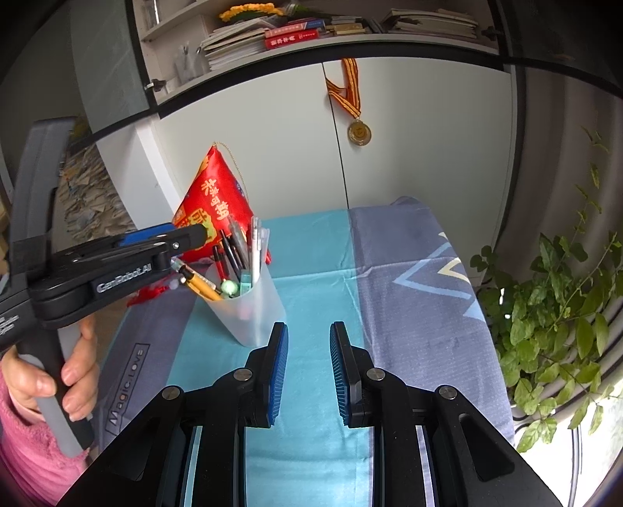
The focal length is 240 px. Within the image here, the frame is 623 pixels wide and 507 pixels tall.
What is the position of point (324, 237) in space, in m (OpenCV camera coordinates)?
(0.025, -0.050, 0.408)

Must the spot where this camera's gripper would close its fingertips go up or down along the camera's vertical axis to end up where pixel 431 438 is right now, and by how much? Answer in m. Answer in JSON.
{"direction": "down", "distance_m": 0.021}

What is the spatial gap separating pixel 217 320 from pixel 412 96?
63.2 cm

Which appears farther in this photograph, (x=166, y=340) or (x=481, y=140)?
(x=481, y=140)

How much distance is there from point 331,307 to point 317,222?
202 millimetres

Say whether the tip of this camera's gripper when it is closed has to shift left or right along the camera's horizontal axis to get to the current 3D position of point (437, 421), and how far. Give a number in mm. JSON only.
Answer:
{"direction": "right", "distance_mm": 41}

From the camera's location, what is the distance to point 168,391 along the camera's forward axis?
6.3cm

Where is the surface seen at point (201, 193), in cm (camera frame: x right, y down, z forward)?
(-16.4, -11.1, 32.9)

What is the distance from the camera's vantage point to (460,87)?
38.5cm

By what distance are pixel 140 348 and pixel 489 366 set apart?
47.5cm

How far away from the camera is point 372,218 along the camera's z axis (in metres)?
0.421

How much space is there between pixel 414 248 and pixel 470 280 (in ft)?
2.259

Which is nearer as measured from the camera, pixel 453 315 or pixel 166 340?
pixel 453 315

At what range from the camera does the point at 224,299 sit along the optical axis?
212 mm

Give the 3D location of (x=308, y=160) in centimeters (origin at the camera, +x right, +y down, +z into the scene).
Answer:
(-0.3, -28.4, 59.9)

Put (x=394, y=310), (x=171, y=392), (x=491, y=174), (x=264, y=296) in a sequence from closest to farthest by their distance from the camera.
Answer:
(x=171, y=392), (x=264, y=296), (x=394, y=310), (x=491, y=174)

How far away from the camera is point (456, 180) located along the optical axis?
22.37 inches

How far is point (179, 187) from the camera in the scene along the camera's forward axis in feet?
2.260

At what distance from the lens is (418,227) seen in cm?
37.6

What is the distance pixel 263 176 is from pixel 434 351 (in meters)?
0.608

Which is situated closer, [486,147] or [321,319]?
[321,319]

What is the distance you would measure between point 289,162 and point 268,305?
0.486 metres

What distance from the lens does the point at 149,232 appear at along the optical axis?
0.177 metres

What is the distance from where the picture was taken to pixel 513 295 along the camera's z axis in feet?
1.218

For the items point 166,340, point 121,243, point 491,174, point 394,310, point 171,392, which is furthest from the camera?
point 491,174

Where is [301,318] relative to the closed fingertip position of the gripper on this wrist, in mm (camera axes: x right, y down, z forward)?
(-11, 28, 166)

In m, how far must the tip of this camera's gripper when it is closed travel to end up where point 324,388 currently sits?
0.129
